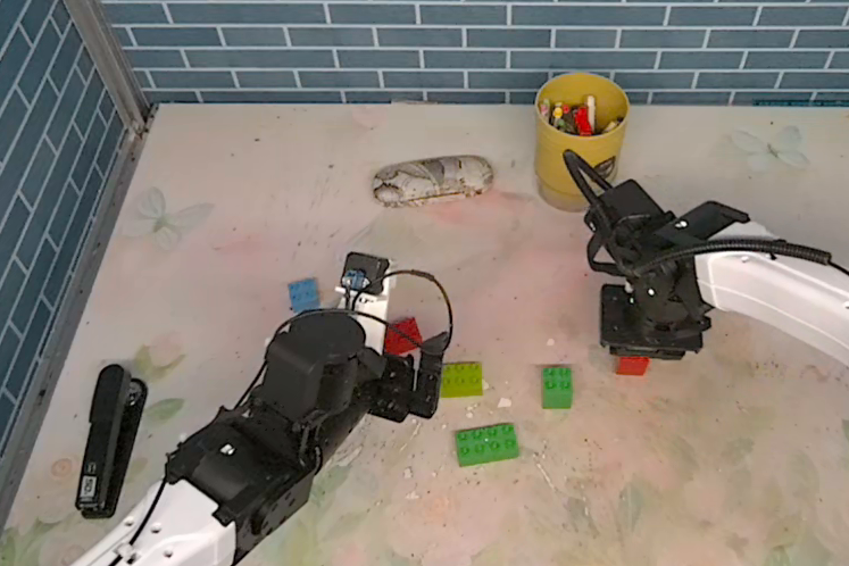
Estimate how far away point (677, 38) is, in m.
1.177
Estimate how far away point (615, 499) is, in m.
0.877
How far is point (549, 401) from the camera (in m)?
0.930
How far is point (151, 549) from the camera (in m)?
0.514
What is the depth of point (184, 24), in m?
1.151
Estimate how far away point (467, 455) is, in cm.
89.9
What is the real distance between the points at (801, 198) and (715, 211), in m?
0.517
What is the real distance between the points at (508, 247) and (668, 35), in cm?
37.8
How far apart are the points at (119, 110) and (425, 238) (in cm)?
51.5
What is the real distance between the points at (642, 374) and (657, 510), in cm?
14.7
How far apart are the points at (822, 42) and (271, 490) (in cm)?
95.9
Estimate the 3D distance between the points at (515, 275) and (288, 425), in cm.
49.5
